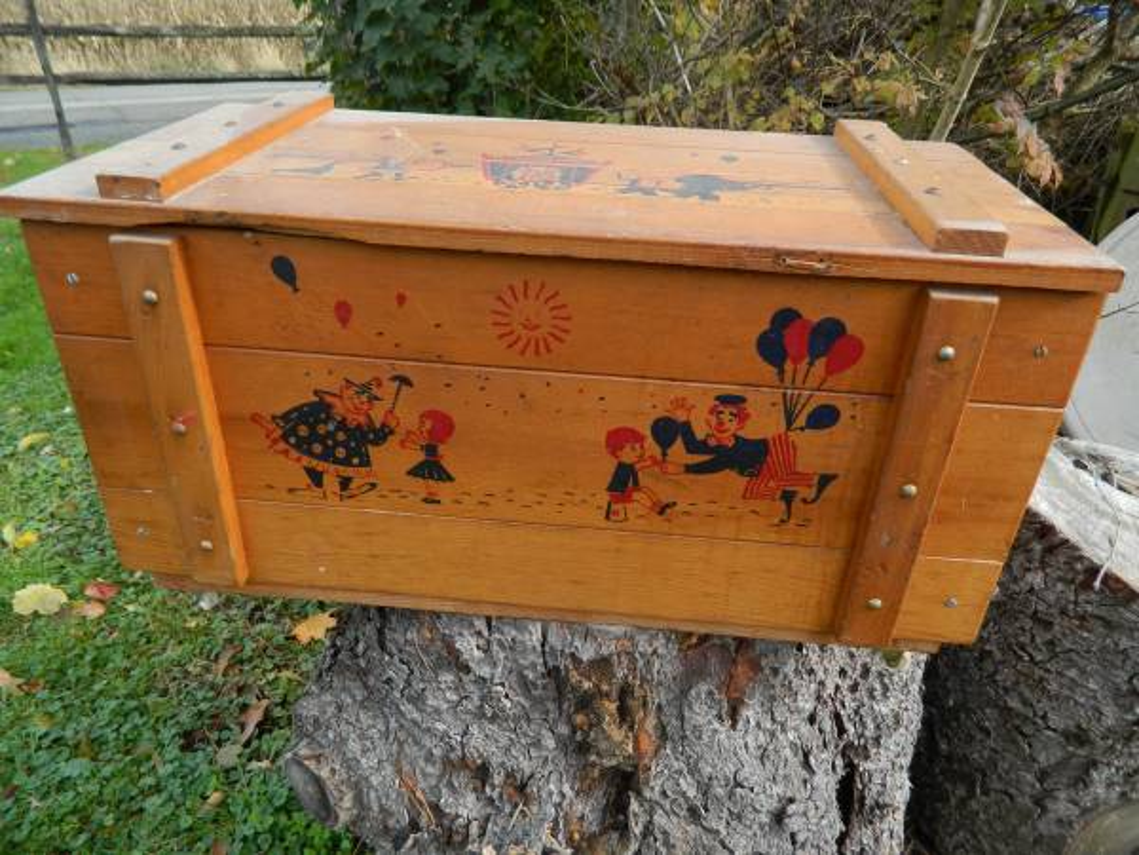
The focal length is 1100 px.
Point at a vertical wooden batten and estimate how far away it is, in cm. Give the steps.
Location: (183, 403)
Opposite edges: (141, 236), (224, 582)
Span in pixels = √((224 − 141)² + (582 − 236)²) = 356 px
Real span ≈ 26.7 cm
Distance = focal length × real span / span in pixels = 1100 × 26.7 / 356 = 82.5 cm
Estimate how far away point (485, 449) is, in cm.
85.0
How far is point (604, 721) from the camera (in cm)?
103.9
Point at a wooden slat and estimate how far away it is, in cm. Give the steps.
Location: (587, 291)
Opposite edges: (40, 276), (1081, 352)
Span in pixels = √((1081 − 40)² + (352 − 276)²) = 1044 px
Real span ≈ 74.4 cm
Distance = focal length × real span / span in pixels = 1100 × 74.4 / 1044 = 78.4 cm
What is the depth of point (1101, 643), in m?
1.064
